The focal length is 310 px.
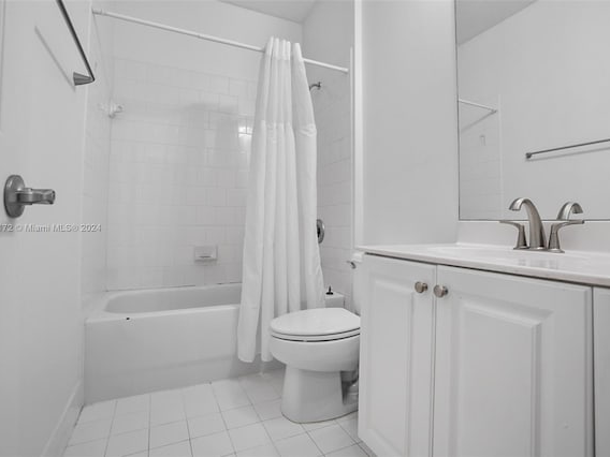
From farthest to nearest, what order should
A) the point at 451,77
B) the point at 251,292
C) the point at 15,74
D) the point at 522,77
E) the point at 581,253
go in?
the point at 251,292, the point at 451,77, the point at 522,77, the point at 581,253, the point at 15,74

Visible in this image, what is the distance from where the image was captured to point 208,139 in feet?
7.81

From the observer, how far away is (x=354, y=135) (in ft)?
6.09

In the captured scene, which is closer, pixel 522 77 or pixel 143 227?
pixel 522 77

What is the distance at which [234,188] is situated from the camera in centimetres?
245

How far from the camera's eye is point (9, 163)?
1.86 ft

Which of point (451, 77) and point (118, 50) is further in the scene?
point (118, 50)

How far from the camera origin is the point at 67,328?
120 cm

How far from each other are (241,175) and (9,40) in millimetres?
1891

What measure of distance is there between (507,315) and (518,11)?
116cm

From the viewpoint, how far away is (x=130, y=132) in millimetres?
2167

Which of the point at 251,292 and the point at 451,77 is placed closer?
the point at 451,77

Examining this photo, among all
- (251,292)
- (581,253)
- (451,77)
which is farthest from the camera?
(251,292)

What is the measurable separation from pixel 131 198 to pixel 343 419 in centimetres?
190

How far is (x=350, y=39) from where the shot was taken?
6.34 feet

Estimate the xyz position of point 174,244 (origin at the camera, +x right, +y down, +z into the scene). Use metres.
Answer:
(-0.95, 0.11, 2.28)

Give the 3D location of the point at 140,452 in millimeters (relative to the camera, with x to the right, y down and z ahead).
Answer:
(-619, 842, 1179)

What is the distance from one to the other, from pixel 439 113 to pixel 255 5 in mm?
1827

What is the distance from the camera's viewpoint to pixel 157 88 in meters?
2.25

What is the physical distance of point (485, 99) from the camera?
127 centimetres

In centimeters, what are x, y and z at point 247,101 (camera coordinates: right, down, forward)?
(-46, -101, 249)

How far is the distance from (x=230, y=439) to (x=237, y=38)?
2625 mm

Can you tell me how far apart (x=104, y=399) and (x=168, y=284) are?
84cm
